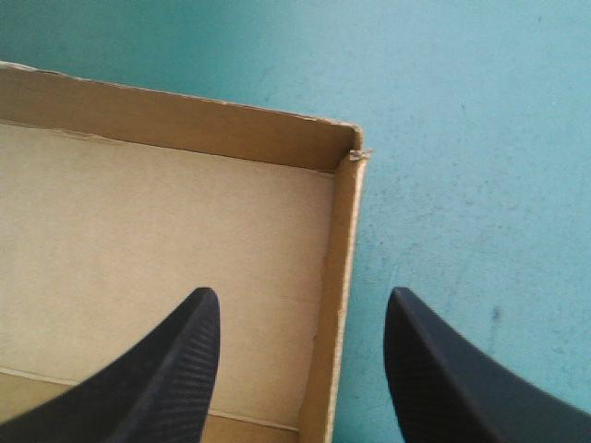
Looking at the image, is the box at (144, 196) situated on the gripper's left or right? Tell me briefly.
Should be left.
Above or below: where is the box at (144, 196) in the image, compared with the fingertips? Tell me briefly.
In the image, the box at (144, 196) is above the fingertips.
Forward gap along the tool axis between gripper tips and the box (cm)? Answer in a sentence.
It's 19.9 centimetres.
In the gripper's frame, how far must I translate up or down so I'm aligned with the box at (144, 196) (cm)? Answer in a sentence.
It's 3.8 centimetres down.
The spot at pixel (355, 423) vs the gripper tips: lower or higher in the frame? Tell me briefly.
In the frame, the spot at pixel (355, 423) appears lower than the gripper tips.
